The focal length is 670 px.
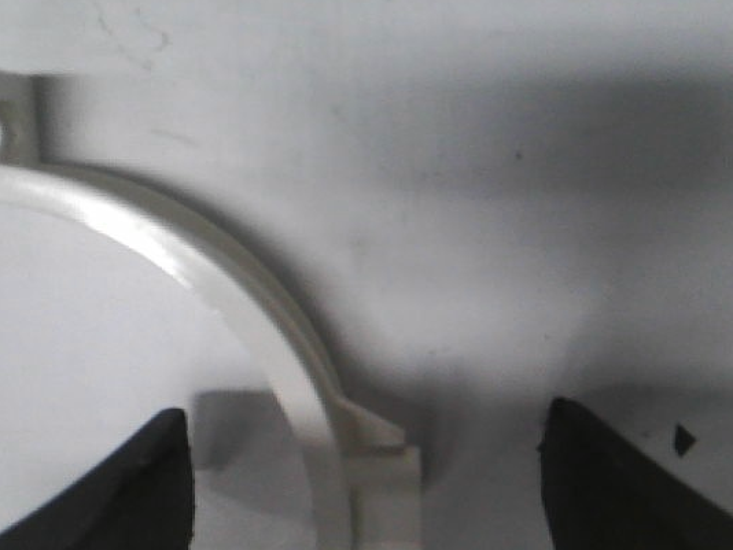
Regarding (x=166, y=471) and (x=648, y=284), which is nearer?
(x=166, y=471)

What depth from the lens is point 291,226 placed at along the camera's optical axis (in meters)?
0.125

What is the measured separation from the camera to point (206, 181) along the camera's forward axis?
124mm

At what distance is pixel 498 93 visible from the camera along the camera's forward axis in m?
0.121

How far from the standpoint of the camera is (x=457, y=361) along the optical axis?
128 millimetres

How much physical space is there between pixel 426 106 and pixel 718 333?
6.8 cm

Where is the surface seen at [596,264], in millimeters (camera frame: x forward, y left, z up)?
(124, -42, 2)

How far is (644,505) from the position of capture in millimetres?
80

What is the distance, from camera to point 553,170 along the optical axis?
122 mm

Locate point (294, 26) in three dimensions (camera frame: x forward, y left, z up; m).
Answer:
(0.120, 0.013, 0.044)

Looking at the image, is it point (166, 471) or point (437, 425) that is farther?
point (437, 425)

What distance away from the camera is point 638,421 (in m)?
0.128

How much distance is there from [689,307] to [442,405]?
1.91 inches

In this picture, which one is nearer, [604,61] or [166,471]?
[166,471]

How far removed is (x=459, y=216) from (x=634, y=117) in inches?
1.38

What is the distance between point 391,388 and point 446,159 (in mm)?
44

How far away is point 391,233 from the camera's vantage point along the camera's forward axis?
0.409ft

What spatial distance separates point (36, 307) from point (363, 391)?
0.210 ft

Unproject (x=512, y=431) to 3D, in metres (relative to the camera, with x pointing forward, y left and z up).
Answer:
(0.129, -0.028, -0.030)

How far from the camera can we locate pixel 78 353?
0.428 feet

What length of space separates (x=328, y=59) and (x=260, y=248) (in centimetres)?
3.6
